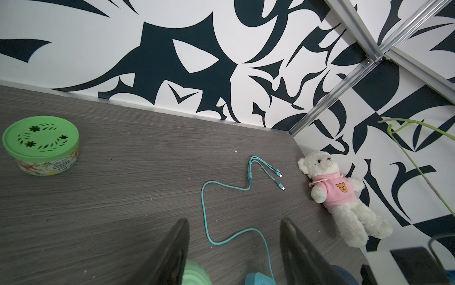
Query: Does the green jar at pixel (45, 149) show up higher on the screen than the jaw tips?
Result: Yes
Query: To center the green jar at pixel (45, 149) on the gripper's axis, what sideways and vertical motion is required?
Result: Left by 9.7 inches, then down by 0.8 inches
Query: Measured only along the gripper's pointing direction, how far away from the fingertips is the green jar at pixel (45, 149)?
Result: Roughly 4.7 inches
